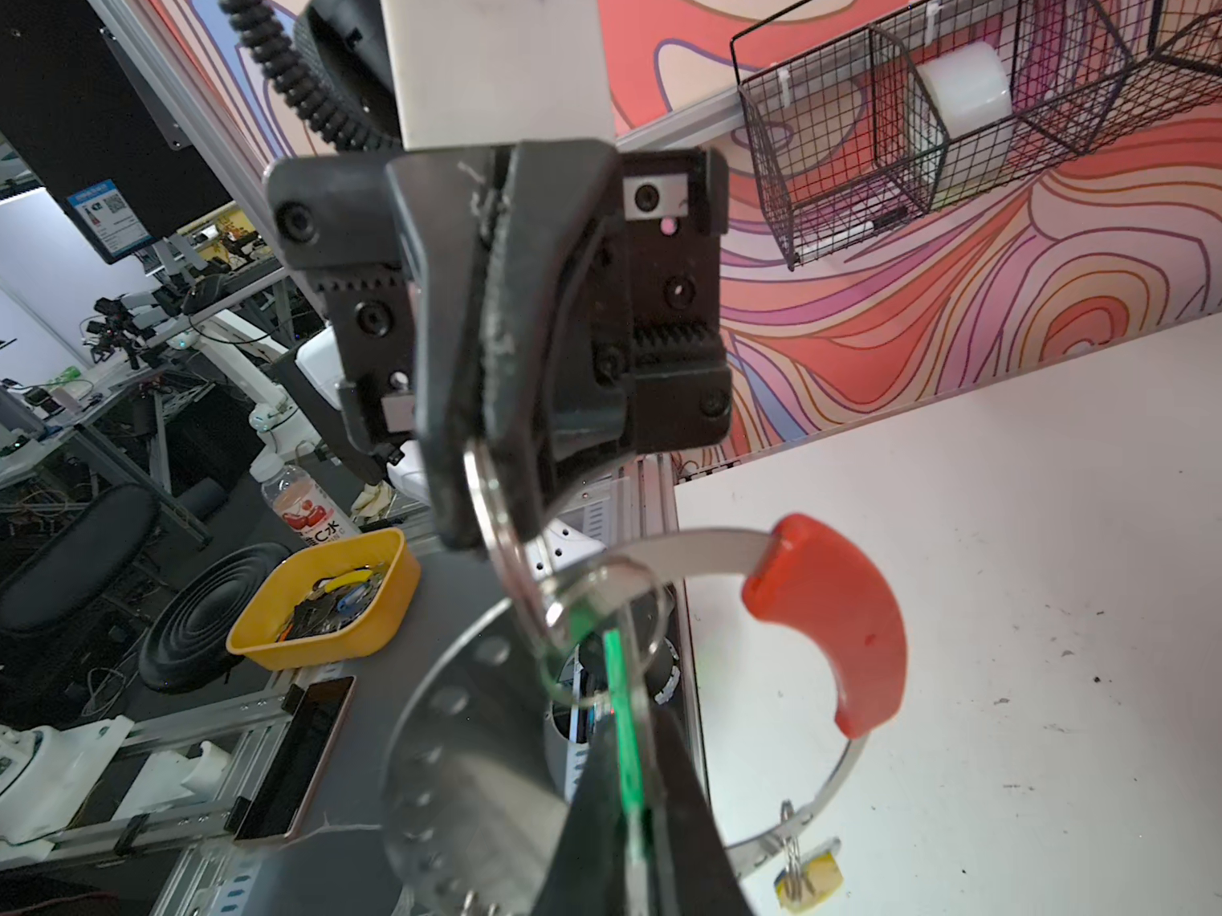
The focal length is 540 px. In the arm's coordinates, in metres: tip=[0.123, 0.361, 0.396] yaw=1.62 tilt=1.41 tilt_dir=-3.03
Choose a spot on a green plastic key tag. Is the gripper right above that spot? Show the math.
Green plastic key tag: at (624, 704)
Spot straight below the gripper: (620, 742)
Error right in the picture ≈ 0.008 m
Error up in the picture ≈ -0.005 m (measured parallel to the ground, though from here the point appears above the landing spot)
Picture right, in the arm's axes = (cos(yaw), sin(yaw)) = (cos(1.62), sin(1.62)) = (-0.049, 0.999)
Picture up, in the arm's axes = (-sin(yaw), cos(yaw)) = (-0.999, -0.049)
Move = error right × picture right + error up × picture up = 0.008 × (-0.049, 0.999) + (-0.005) × (-0.999, -0.049) = (0.005, 0.008) m
Goal = tip + move = (0.123, 0.361) + (0.005, 0.008) = (0.128, 0.369) m
Distance to move = √(0.005² + 0.008²) = 0.009 m
Lined up (within 0.02 m)? 0.009 < 0.02, so yes
